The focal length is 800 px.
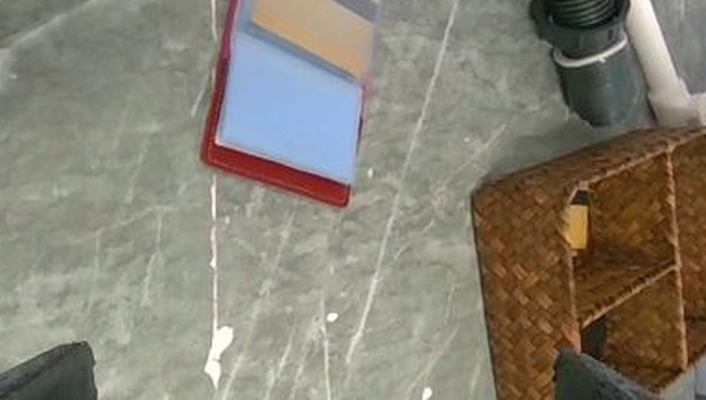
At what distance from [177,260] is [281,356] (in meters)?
0.090

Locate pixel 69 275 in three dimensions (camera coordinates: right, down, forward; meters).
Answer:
(-0.136, 0.037, 0.379)

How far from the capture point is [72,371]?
0.136 meters

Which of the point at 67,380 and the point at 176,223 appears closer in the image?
the point at 67,380

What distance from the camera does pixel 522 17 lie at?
0.620 m

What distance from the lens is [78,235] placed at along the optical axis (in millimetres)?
382

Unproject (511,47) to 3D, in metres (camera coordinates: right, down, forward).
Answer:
(0.119, -0.114, 0.611)

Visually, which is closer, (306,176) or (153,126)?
(153,126)

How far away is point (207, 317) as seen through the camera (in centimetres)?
43.0

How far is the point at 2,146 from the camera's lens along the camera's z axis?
0.360 meters

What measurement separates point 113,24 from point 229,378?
0.196 metres

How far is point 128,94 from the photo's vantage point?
15.82 inches

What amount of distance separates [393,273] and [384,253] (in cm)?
1.7

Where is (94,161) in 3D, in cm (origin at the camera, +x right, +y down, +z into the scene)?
(-12.5, -1.8, 38.9)

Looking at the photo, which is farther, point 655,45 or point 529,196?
point 655,45

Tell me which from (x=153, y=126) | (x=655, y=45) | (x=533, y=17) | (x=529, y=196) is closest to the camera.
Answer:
(x=153, y=126)

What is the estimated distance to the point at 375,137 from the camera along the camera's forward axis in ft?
1.691

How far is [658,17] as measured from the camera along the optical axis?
0.769 meters

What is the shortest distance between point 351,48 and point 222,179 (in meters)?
0.118

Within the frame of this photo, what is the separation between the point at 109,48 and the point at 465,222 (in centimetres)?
28.3

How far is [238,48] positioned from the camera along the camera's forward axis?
0.436m

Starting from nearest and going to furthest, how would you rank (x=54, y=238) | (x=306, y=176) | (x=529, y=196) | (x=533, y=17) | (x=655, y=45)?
(x=54, y=238) < (x=306, y=176) < (x=529, y=196) < (x=533, y=17) < (x=655, y=45)

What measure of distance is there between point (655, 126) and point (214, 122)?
1.458 ft
